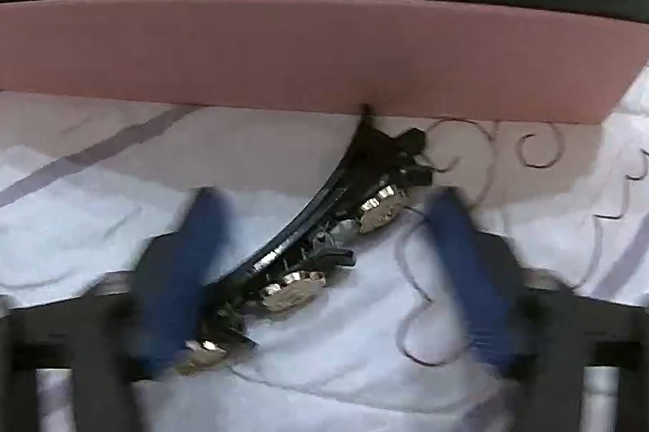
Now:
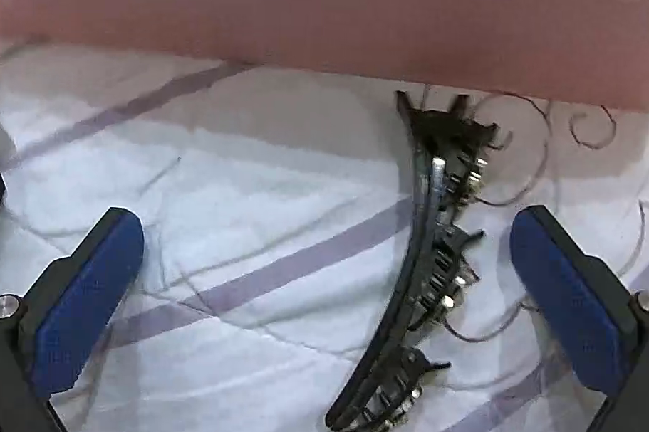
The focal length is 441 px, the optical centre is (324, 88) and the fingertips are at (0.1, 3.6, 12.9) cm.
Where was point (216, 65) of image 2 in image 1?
[166, 109]
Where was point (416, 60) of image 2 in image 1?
[360, 93]
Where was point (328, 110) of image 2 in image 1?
[279, 149]
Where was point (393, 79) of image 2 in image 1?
[339, 113]
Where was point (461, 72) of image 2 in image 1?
[407, 102]
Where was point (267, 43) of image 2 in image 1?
[214, 85]
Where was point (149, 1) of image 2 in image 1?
[95, 46]
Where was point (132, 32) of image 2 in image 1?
[81, 80]
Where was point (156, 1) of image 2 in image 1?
[102, 46]
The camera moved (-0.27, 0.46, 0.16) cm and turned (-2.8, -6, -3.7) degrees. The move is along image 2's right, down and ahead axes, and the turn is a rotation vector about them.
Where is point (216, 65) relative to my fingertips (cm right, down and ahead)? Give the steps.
Same point in image 1: (166, 109)
Lens distortion: small
With the camera's turn undone = (166, 109) rotated by (2.8, 6, 3.7) degrees = (216, 79)
Shift in y = 79 − 65 = 14 px
Pixels from centre = 79 − 88 = -9 px
Depth = (focal length × move down − pixels from centre × move ahead) ÷ shift = (441 × 0.46 − (-9) × 0.16) ÷ 14 = (202.86 − (-1.44)) ÷ 14 = 204.3 ÷ 14 = 14.6 cm
Right of the camera = (x − centre x) × depth ÷ focal length = (216 − 324) × 14.6 ÷ 441 = -3.6 cm
Down from the camera = (y − centre y) × depth ÷ focal length = (65 − 88) × 14.6 ÷ 441 = -0.8 cm
From the fingertips = (right, down, depth) − fingertips = (-3.6, -0.8, 14.6) − (0.1, 3.6, 12.9) = (-3.7, -4.4, 1.7) cm
Would the fingertips close on that exact spot? no
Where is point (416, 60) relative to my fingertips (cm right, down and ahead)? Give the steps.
Same point in image 1: (360, 93)
Lens distortion: too large to triangulate
Depth by eye ≈ 11.8 cm
Right of the camera = (x − centre x) × depth ÷ focal length = (416 − 324) × 11.8 ÷ 441 = 2.5 cm
Down from the camera = (y − centre y) × depth ÷ focal length = (60 − 88) × 11.8 ÷ 441 = -0.7 cm
From the fingertips = (right, down, depth) − fingertips = (2.5, -0.7, 11.8) − (0.1, 3.6, 12.9) = (2.4, -4.3, -1.1) cm
Would the fingertips close on that exact spot? no
